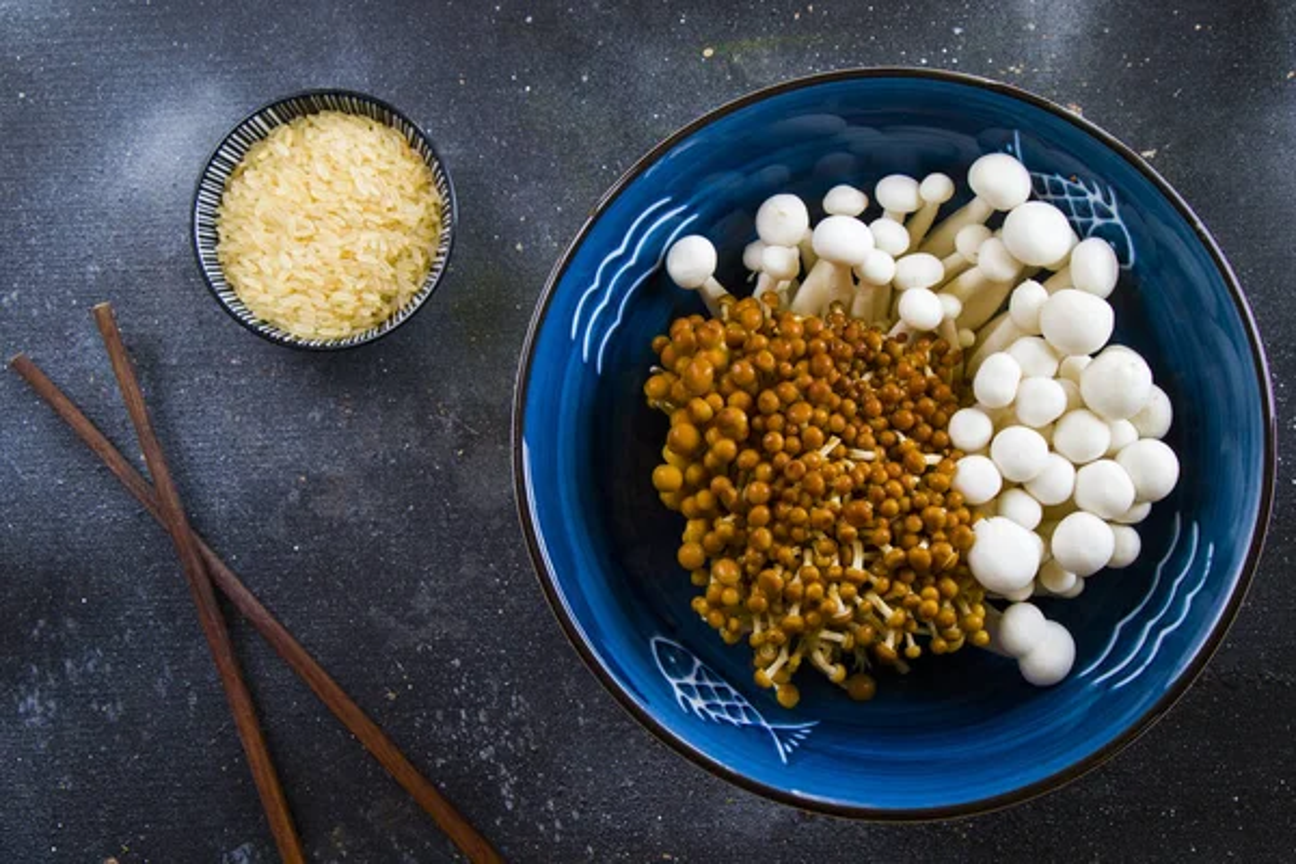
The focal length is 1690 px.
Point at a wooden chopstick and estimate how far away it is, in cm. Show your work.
Pixel: (273, 631)
Endpoints: (18, 355), (489, 860)
Apparent span = √((489 − 18)² + (860 − 355)²) = 691 px
True span ≈ 21.6 cm
Distance = focal length × true span / apparent span = 1690 × 21.6 / 691 = 52.8 cm
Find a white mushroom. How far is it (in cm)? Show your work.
Pixel: (986, 201)
Endpoints: (925, 251), (1020, 163)
Apparent span = √((1020 − 925)² + (251 − 163)²) = 129 px
True span ≈ 3.5 cm
Distance = focal length × true span / apparent span = 1690 × 3.5 / 129 = 45.9 cm
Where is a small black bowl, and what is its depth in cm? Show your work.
Pixel: (260, 132)
Endpoints: (193, 238), (448, 171)
Apparent span = √((448 − 193)² + (238 − 171)²) = 264 px
True span ≈ 8.3 cm
Distance = focal length × true span / apparent span = 1690 × 8.3 / 264 = 53.1 cm
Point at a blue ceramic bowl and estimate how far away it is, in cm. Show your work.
Pixel: (962, 692)
Endpoints: (541, 303), (1234, 614)
Apparent span = √((1234 − 541)² + (614 − 303)²) = 760 px
True span ≈ 20.4 cm
Distance = focal length × true span / apparent span = 1690 × 20.4 / 760 = 45.4 cm
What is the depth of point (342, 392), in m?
0.539
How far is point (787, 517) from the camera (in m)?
0.427
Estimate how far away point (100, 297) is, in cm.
55.0
